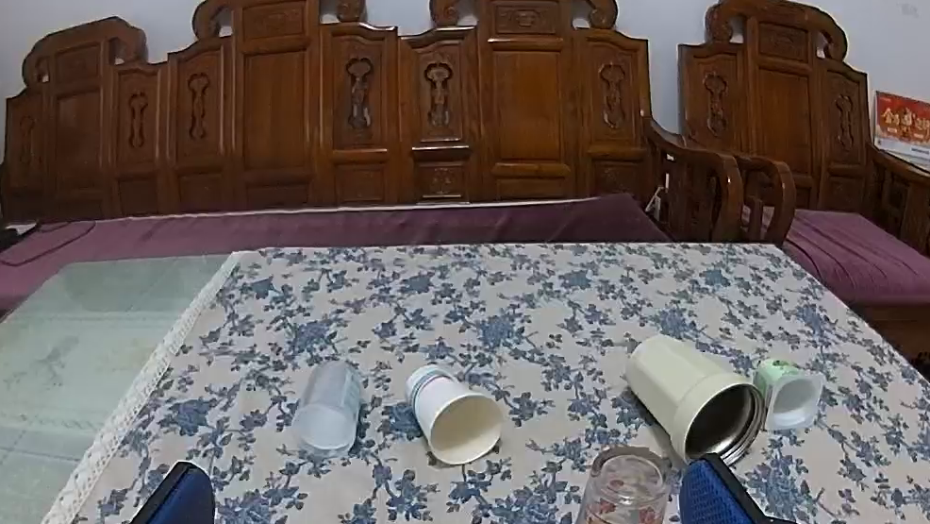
Q: If a tool sweeps the large cream metal cup at (714, 427) rightward in the camera image, does the large cream metal cup at (714, 427) get closer to the white paper cup at (457, 418)?
A: No
Q: If the arm must stay on the far side of the white paper cup at (457, 418) from the large cream metal cup at (714, 427), which side of the white paper cup at (457, 418) should it be on, left or right?
A: Left
